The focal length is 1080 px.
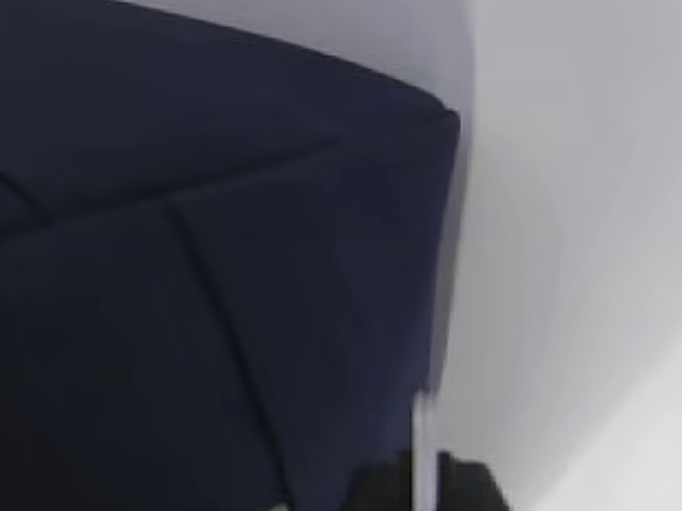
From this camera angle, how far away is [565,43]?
9.42 inches

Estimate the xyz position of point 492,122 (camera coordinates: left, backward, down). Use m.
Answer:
(-0.035, -0.251, -0.031)

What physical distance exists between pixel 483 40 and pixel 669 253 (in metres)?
0.064

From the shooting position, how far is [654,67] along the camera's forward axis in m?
0.231

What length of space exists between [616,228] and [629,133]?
0.070ft

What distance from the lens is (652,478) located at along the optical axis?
0.807ft

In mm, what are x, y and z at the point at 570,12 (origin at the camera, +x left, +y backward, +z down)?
(-50, -238, -53)

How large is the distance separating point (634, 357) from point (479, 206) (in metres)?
0.050

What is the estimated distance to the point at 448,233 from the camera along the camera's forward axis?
26.1 centimetres

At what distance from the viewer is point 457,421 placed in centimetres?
26.8

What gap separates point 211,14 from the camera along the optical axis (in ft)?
0.920

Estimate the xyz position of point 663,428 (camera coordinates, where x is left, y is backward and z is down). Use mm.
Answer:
(-74, -243, 40)

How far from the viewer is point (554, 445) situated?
25.6 cm

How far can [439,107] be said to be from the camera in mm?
251

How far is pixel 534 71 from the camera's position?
0.244 m
